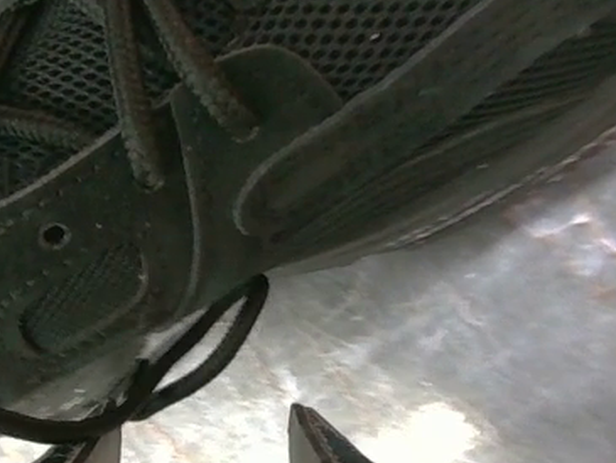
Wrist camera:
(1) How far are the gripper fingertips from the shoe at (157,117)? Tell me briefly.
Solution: The straight-line distance between the gripper tips and the shoe at (157,117) is 0.078m.
